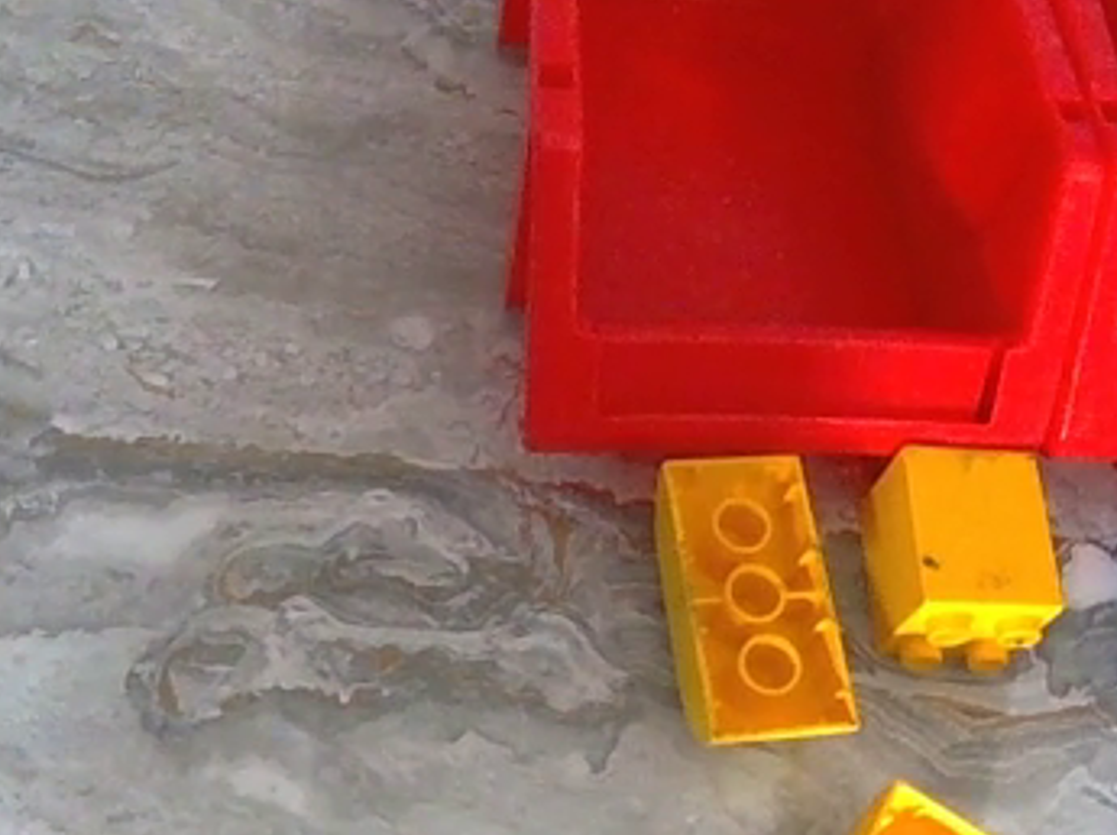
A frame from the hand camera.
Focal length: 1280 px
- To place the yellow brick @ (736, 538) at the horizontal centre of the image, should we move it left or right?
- left
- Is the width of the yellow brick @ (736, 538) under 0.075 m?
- yes
